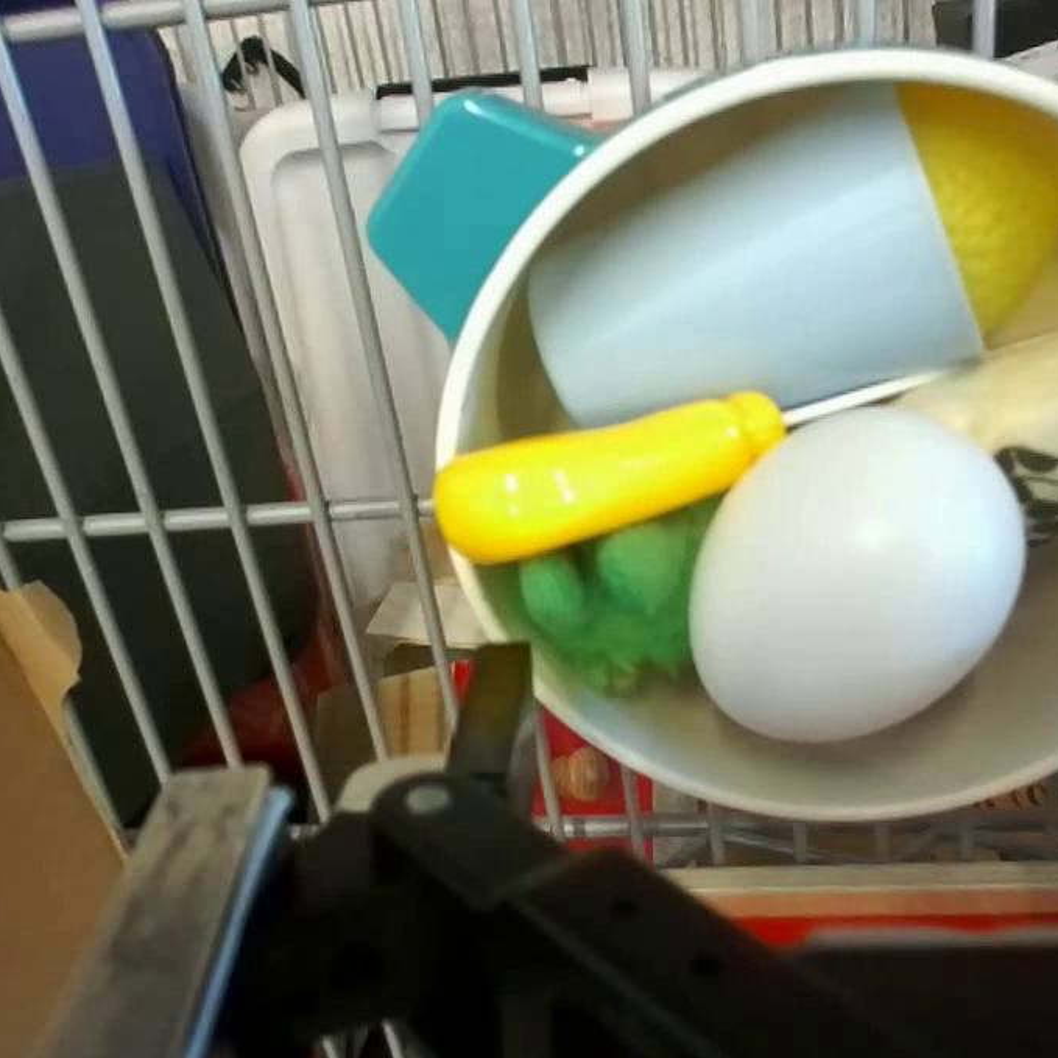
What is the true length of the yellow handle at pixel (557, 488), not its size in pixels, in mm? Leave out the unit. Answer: 53
